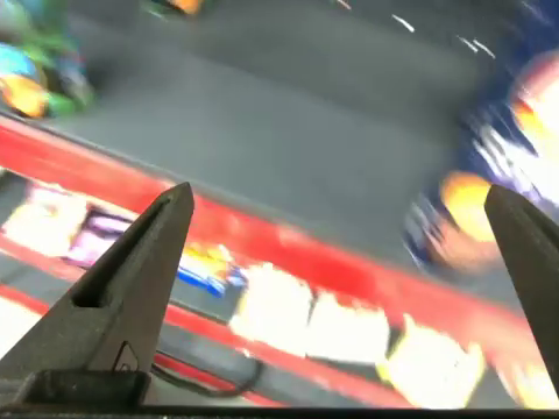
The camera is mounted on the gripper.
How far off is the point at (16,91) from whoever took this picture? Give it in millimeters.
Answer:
298 millimeters
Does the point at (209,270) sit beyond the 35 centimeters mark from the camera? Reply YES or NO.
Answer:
YES
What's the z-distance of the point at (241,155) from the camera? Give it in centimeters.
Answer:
31.4 centimeters
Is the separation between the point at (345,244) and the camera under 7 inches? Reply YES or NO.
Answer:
NO
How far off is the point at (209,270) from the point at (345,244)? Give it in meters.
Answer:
0.426 meters
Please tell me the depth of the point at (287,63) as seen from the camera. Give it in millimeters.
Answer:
377 millimeters
